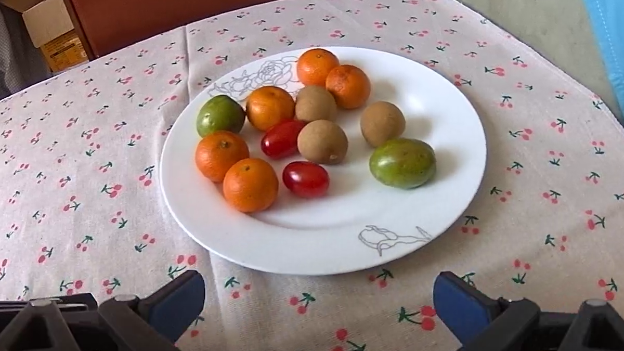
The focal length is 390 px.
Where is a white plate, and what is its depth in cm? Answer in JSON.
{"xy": [365, 223], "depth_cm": 19.4}
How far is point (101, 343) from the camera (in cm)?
7.6
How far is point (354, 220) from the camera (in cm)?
19.9
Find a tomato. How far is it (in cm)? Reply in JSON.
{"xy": [304, 179], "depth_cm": 20.6}
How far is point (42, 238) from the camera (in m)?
0.222
